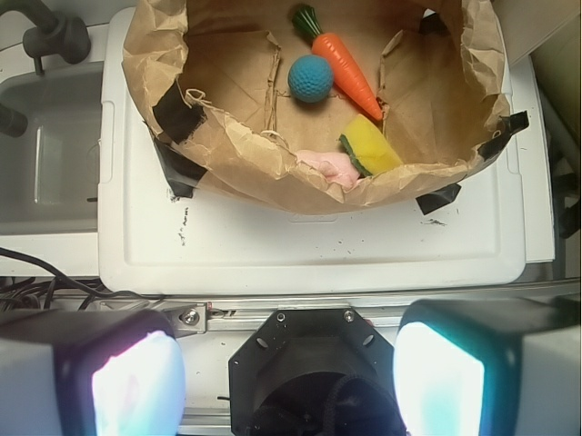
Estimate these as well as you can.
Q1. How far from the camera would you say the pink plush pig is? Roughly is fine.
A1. Roughly 10 inches

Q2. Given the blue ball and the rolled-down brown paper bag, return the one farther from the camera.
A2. The blue ball

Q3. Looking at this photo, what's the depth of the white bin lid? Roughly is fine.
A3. Roughly 11 inches

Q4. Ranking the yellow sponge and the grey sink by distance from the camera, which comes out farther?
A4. The grey sink

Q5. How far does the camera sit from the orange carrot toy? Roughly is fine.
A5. Roughly 11 inches

